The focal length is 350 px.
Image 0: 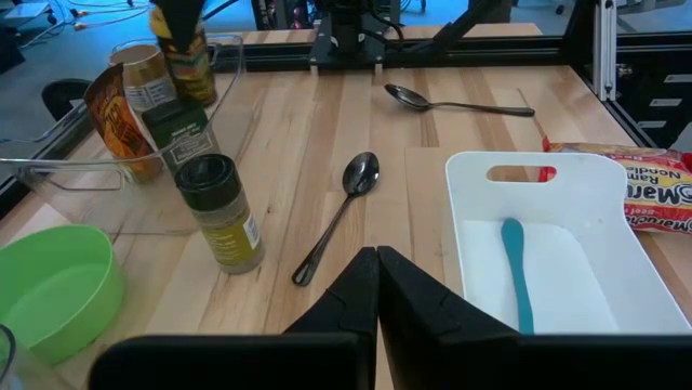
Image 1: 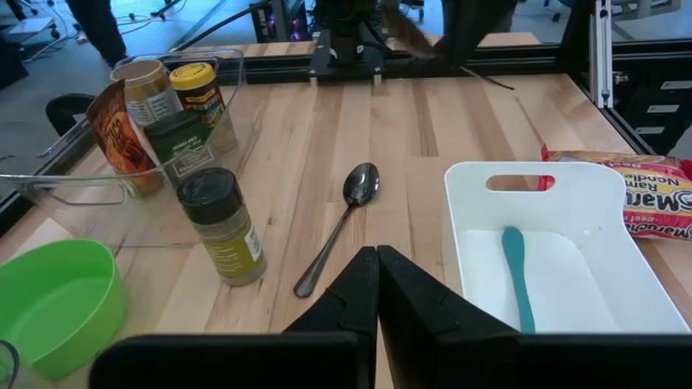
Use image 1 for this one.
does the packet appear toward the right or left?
right
